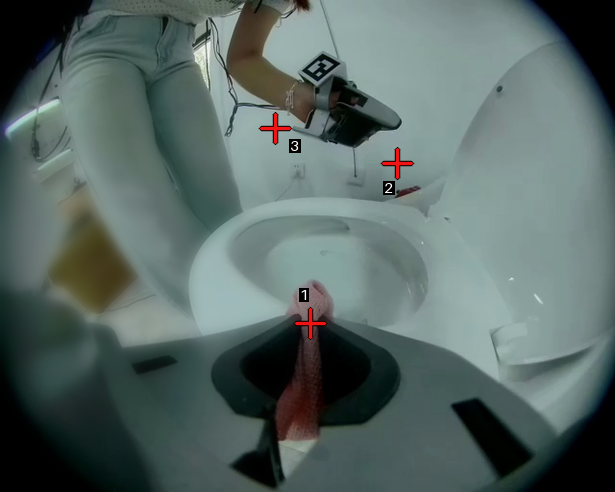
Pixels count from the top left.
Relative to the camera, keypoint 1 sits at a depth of 98 mm.
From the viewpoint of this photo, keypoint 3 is 715 mm away.
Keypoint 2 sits 633 mm from the camera.
